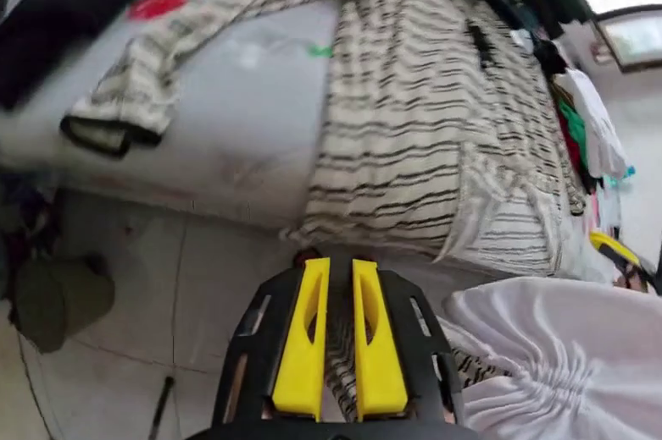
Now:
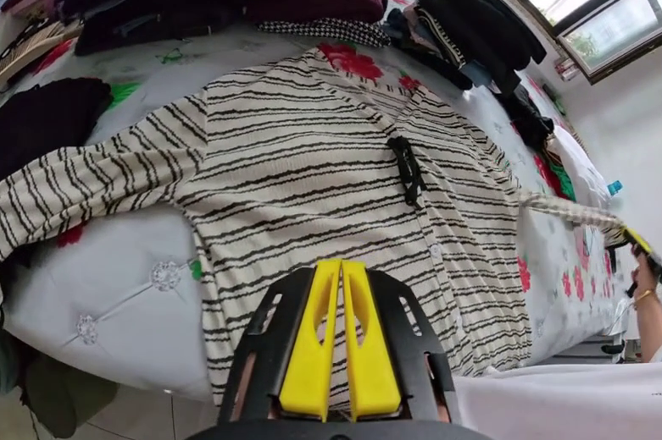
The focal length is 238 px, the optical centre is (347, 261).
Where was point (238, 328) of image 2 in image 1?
[338, 100]
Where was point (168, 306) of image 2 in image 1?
[258, 67]
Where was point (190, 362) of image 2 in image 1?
[270, 124]
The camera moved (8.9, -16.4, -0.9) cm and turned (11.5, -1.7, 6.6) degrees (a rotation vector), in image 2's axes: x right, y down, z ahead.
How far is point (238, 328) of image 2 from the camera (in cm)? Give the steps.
Match in image 1: (338, 100)
Lens distortion: too large to triangulate
Depth ≈ 21.1 cm
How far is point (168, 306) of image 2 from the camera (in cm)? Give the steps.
Match in image 1: (258, 67)
Lens distortion: too large to triangulate
Depth ≈ 19.2 cm
